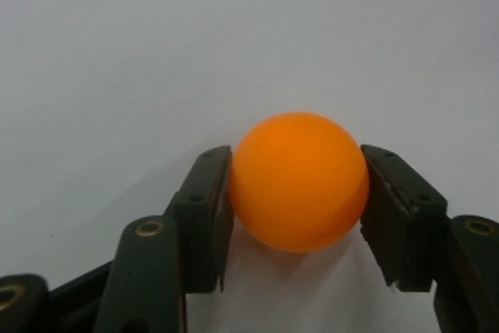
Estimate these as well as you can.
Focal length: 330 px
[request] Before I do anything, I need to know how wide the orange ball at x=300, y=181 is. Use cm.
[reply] 4
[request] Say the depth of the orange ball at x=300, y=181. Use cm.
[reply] 8
